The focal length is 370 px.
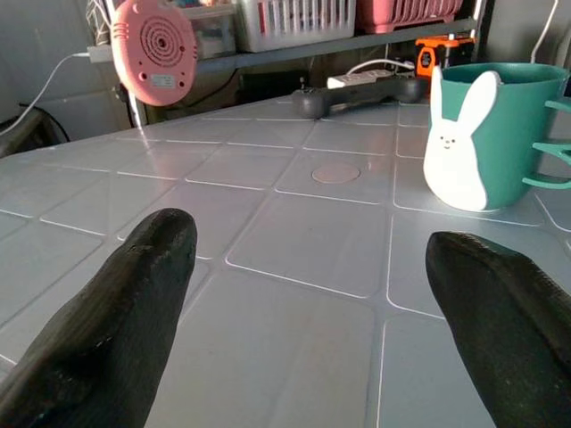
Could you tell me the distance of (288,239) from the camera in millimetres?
264

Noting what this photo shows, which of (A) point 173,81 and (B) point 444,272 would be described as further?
(A) point 173,81

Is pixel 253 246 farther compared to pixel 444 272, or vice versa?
pixel 253 246

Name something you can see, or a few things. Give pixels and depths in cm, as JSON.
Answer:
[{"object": "mug", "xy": [486, 134], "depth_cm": 22.7}]

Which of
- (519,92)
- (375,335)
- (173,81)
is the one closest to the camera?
(375,335)

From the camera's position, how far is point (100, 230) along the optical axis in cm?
30.9

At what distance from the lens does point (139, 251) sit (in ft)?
0.25

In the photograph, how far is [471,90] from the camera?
222 millimetres

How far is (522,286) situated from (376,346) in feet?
0.39

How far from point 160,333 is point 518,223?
25.7 centimetres

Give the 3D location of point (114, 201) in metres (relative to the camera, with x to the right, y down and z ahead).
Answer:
(-0.171, -0.013, 0.358)

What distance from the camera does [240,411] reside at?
0.502ft

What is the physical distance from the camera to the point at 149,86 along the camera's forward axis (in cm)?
52.7

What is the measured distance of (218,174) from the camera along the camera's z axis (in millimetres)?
388

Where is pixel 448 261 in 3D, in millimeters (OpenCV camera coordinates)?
(41, 12, 91)

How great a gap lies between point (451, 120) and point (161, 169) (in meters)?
0.31

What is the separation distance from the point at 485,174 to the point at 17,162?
0.60 metres

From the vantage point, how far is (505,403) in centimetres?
6.8
